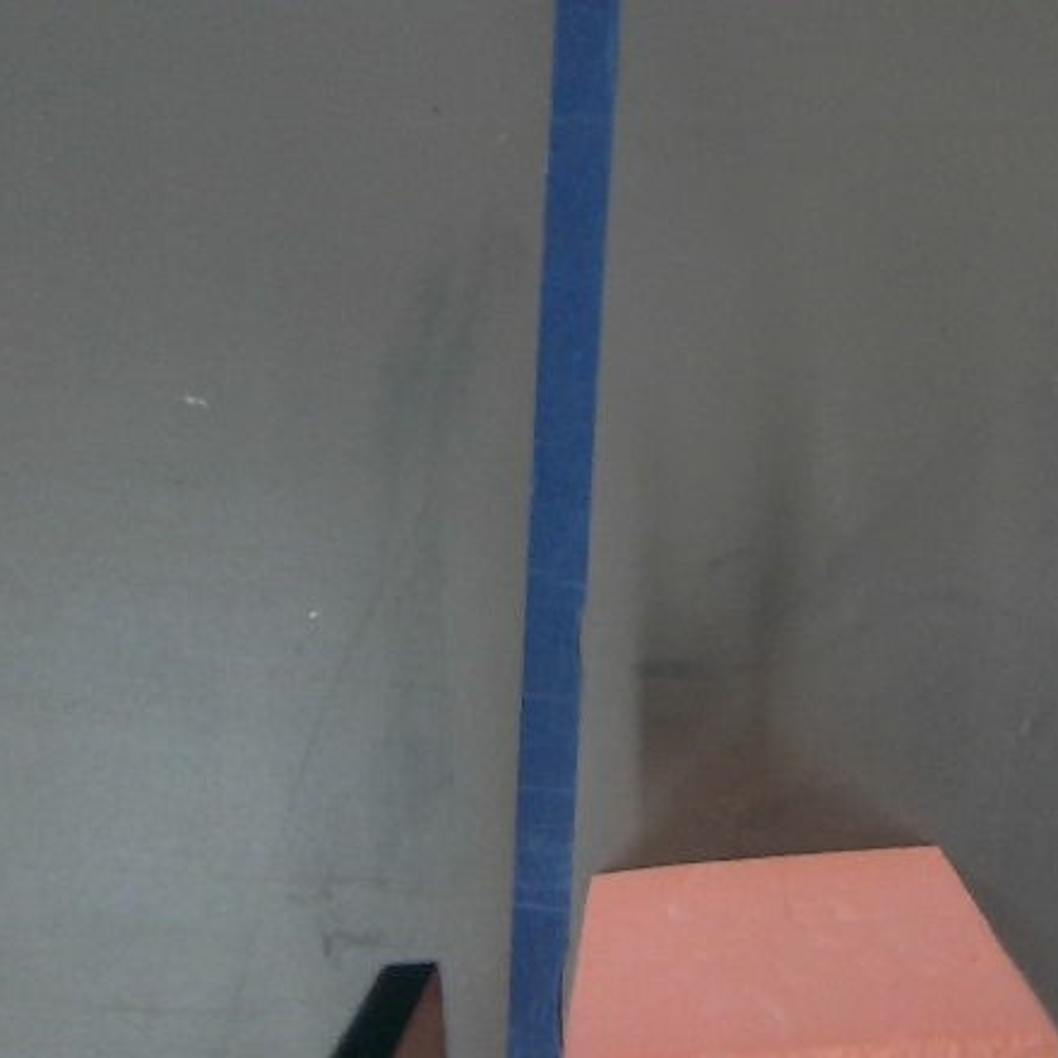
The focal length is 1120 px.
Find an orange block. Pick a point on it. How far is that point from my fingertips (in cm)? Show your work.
Where the fingertips would meet: at (775, 982), depth ≈ 16.0 cm
Orange block: at (813, 1003), depth ≈ 14.2 cm
Forward = object depth - fingertip depth = 14.2 - 16.0 = -1.8 cm
Right of the fingertips ≈ 0.3 cm
Down from the fingertips ≈ -0.4 cm
Distance = √(forward² + right² + down²) = √((-1.8)² + 0.3² + (-0.4)²) = 1.9 cm
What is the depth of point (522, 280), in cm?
17.6
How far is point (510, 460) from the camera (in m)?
0.180
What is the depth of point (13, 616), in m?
0.182
